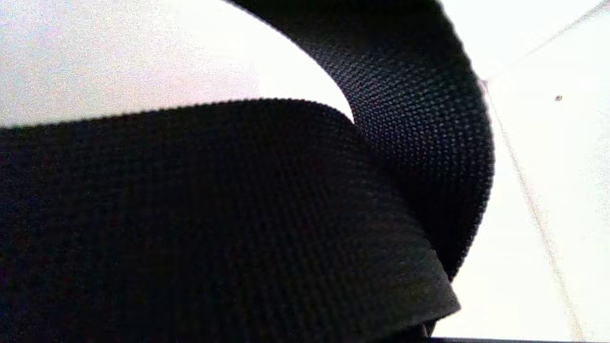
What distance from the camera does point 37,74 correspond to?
0.228 metres

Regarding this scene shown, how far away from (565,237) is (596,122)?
17.9 centimetres

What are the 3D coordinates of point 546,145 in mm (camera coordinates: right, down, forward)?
(407, -50, 518)

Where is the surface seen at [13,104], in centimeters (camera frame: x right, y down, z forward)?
(-20.3, -4.9, 21.2)

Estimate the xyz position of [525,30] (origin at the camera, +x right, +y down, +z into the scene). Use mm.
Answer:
(337, -222, 472)

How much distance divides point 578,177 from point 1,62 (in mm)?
692

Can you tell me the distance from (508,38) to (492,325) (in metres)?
0.426

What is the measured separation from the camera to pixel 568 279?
459 mm

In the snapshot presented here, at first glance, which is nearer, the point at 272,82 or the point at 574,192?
the point at 272,82

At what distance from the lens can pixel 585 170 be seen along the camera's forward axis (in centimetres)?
46.7

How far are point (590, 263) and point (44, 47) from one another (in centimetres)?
68.7

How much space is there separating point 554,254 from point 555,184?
11.2cm

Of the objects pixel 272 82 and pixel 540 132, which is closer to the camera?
pixel 272 82

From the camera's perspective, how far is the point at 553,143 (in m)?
0.510

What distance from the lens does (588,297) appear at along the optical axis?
0.439 m

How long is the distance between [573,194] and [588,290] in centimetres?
14.0

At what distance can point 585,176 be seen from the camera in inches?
18.33

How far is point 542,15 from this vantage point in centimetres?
44.5

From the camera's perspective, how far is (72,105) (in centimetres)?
23.0

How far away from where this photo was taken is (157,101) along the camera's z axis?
266 mm

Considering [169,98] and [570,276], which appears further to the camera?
[570,276]
